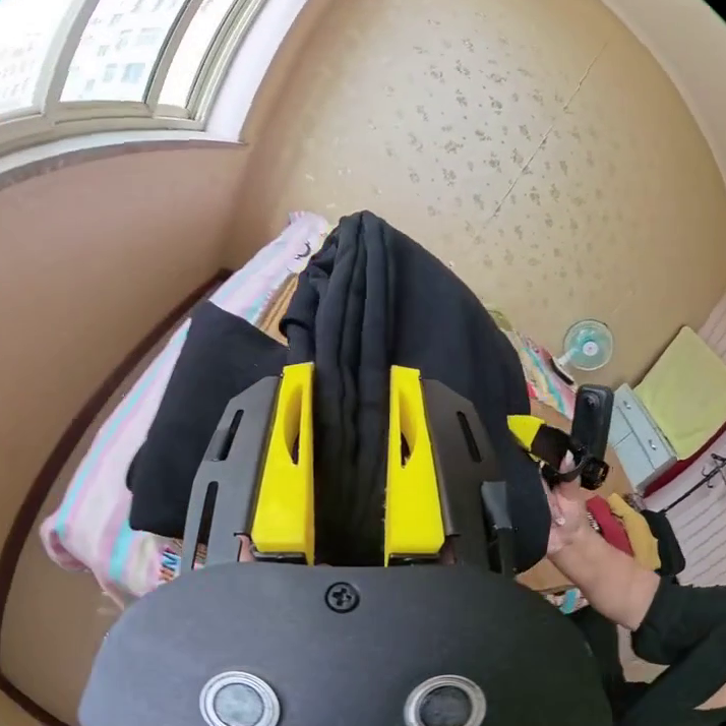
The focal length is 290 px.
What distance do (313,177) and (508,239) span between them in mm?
1272

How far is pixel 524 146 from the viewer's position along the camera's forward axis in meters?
1.285

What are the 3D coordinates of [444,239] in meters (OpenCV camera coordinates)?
(0.516, -0.778, 1.689)

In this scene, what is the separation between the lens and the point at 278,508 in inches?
2.62

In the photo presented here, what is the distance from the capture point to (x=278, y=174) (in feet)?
4.840

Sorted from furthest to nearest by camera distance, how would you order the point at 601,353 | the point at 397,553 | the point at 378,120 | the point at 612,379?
the point at 612,379
the point at 601,353
the point at 378,120
the point at 397,553

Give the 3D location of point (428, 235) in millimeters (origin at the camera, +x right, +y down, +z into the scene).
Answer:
(410, -796, 1682)

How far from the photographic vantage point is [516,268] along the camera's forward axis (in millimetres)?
1758

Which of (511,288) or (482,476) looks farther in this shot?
(511,288)

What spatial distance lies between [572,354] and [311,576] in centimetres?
236.6

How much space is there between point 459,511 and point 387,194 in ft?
5.933

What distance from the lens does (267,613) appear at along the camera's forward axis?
0.040 m

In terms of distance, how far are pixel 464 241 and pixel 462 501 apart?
75.10 inches

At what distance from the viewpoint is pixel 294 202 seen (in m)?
1.588

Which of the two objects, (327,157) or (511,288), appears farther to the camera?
(511,288)

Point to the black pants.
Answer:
(362, 354)

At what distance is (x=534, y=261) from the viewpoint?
171.3 centimetres

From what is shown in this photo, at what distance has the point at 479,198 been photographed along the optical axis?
1.513 metres
